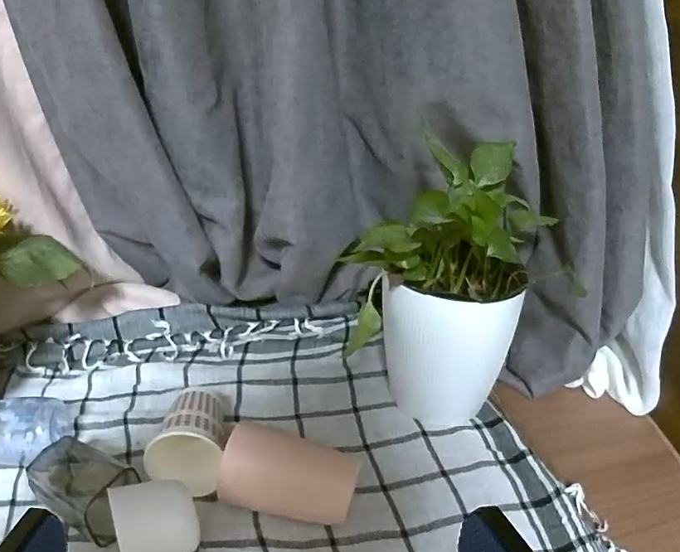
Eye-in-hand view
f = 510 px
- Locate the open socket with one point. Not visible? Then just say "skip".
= skip
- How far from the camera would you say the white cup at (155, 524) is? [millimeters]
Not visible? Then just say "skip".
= 319
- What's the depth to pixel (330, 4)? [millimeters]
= 507
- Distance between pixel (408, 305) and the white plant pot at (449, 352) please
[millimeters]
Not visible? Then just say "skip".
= 59
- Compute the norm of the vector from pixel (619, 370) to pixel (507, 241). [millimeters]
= 276
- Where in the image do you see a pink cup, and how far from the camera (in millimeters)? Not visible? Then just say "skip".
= (288, 474), 372 mm
